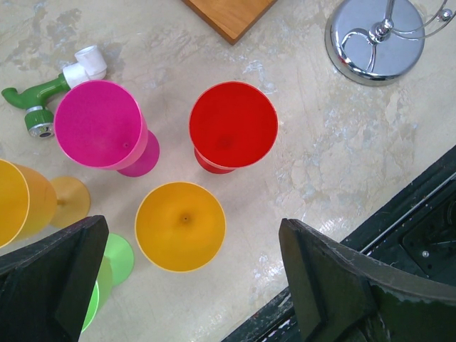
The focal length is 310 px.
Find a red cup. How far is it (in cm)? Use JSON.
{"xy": [234, 115], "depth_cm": 34.6}
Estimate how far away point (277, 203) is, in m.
0.449
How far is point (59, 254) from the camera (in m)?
0.100
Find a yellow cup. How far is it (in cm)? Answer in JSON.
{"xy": [1, 202], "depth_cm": 33.2}
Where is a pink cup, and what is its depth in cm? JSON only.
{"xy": [106, 140], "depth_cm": 36.8}
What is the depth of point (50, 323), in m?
0.095
